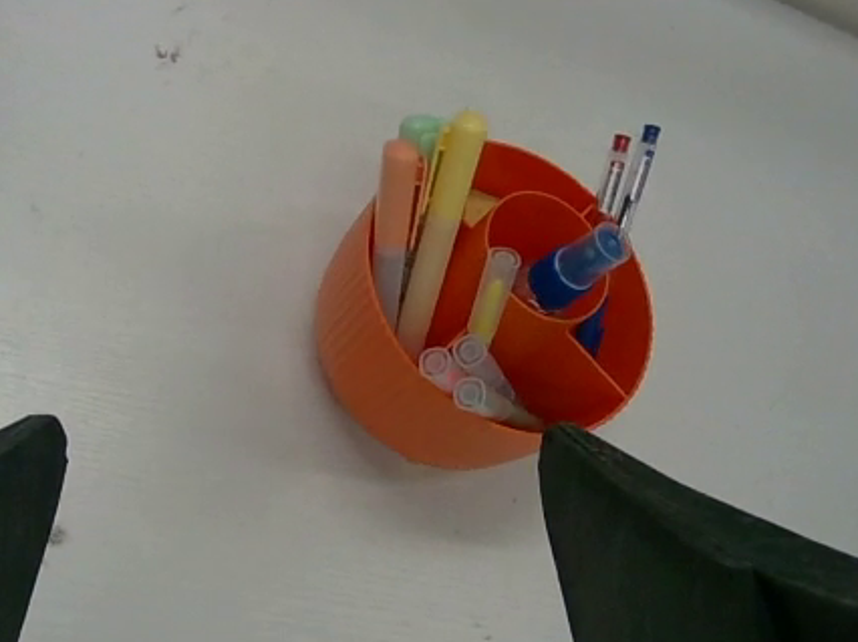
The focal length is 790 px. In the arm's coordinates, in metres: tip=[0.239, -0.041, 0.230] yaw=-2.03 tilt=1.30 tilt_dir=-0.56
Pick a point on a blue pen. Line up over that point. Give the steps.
Blue pen: pixel (645, 155)
Spot straight below the gripper: (138, 569)
Error right in the image ~ 0.201 m
Error up in the image ~ 0.185 m
Image right, in the arm's axes = (cos(yaw), sin(yaw)) = (cos(-2.03), sin(-2.03)) = (-0.443, -0.896)
Image up, in the arm's axes = (-sin(yaw), cos(yaw)) = (0.896, -0.443)
Move = error right * image right + error up * image up = 0.201 * (-0.443, -0.896) + 0.185 * (0.896, -0.443) = (0.077, -0.262) m
New position = tip + move = (0.239, -0.041) + (0.077, -0.262) = (0.316, -0.303) m
Length of the move = sqrt(0.077**2 + (-0.262)**2) = 0.273 m
Lined up before moving (within 0.02 m)? 0.273 >= 0.02, so no
